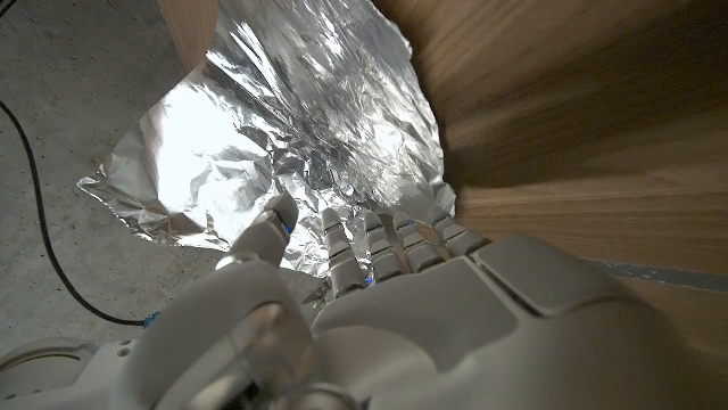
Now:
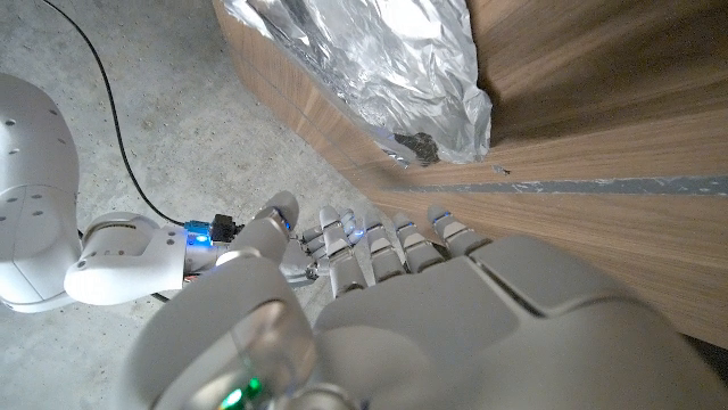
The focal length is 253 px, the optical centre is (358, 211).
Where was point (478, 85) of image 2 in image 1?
[444, 174]
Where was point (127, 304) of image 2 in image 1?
hidden
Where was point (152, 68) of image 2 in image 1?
[107, 104]
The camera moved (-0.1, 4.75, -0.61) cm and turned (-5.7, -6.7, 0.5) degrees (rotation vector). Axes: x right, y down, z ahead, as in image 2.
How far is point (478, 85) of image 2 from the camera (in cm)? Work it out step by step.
Same point in image 1: (444, 174)
Lens distortion: small, but non-square pixels can throw off triangulation
Depth by eye ≈ 22.5 cm
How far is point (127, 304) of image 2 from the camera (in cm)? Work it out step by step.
Same point in image 1: hidden, so can't triangulate
Depth by eye ≈ 70.7 cm
